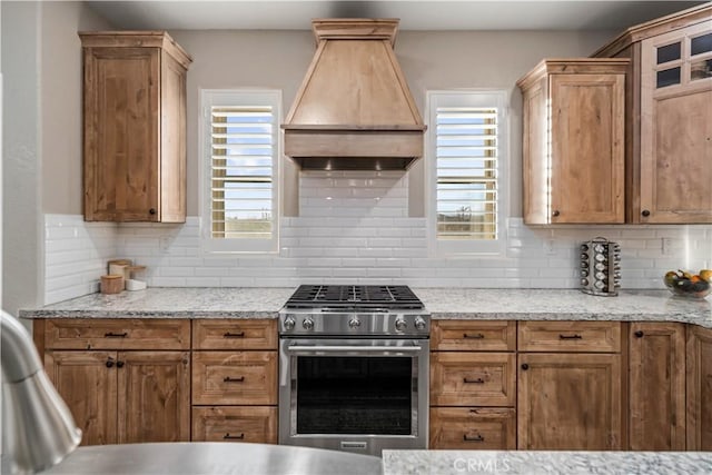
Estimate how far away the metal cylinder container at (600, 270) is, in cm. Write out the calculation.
Edge pixels: (600, 237), (600, 296)
Real span ≈ 37.8 cm
Span in the image = 296 - 237 = 59 px
Focal length ≈ 430 px
Distance from the camera = focal length · real span / span in the image = 430 · 37.8 / 59 = 275.5 cm
